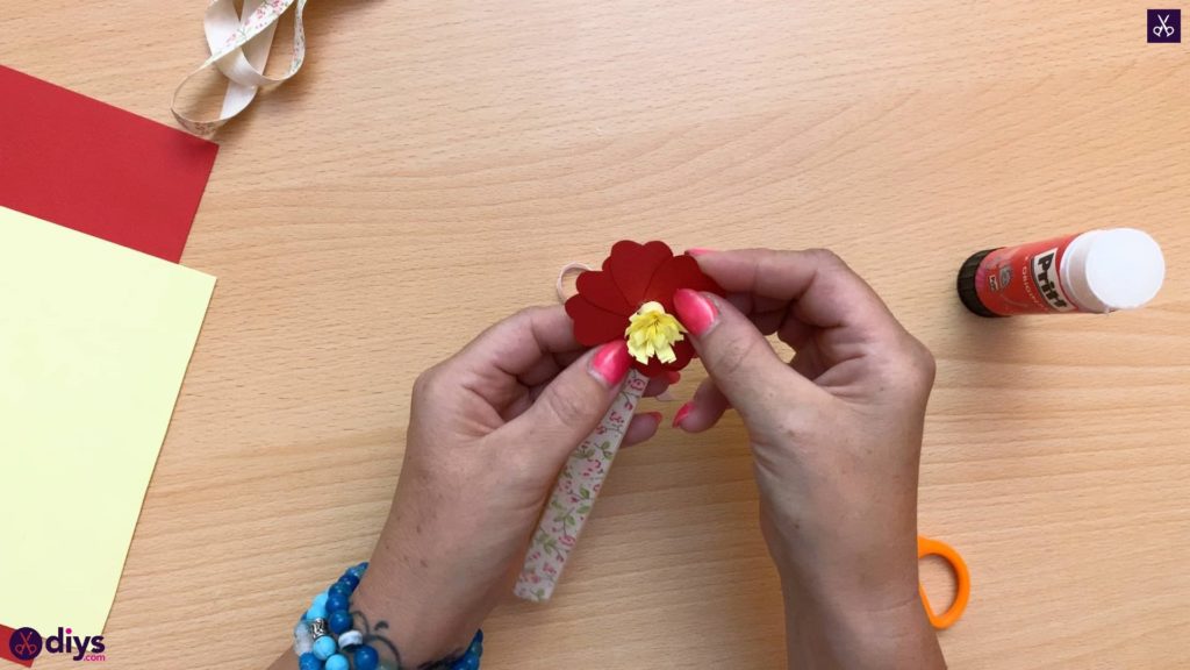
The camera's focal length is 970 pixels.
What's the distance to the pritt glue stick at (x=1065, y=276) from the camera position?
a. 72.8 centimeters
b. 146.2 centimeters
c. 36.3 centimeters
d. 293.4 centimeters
c.

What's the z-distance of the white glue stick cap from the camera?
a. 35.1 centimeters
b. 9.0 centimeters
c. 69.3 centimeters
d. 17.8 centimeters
a.

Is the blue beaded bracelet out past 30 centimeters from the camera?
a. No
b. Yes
b.

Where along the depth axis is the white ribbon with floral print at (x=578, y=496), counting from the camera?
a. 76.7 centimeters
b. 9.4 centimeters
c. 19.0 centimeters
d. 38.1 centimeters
d.

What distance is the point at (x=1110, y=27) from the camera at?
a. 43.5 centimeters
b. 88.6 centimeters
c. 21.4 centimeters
a.

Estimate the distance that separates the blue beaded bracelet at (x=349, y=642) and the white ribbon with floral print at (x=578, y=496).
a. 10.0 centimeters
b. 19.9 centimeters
a.

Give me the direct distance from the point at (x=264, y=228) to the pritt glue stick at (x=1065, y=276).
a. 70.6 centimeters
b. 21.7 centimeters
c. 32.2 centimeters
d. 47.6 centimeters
c.

